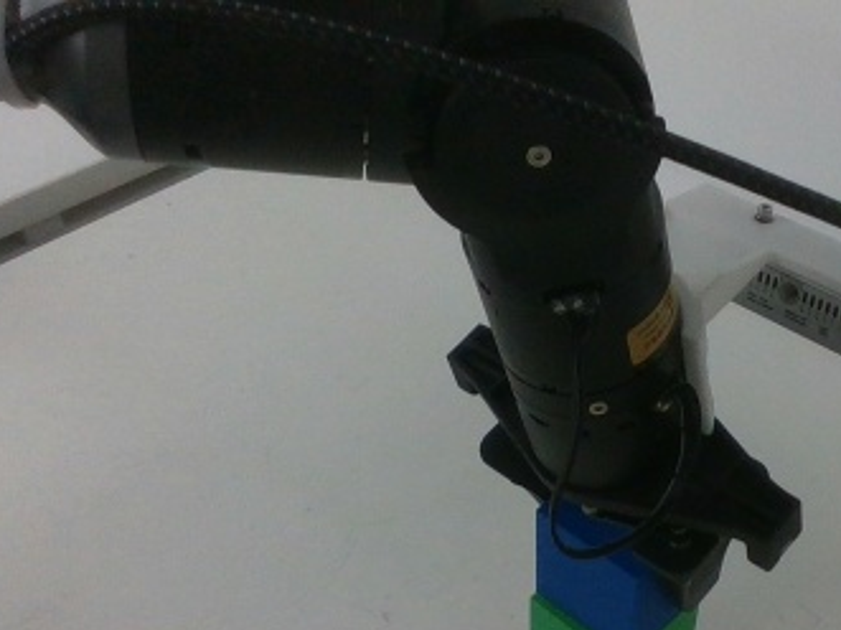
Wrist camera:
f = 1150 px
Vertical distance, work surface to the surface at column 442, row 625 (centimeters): 0.0
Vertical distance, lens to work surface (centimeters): 48.1
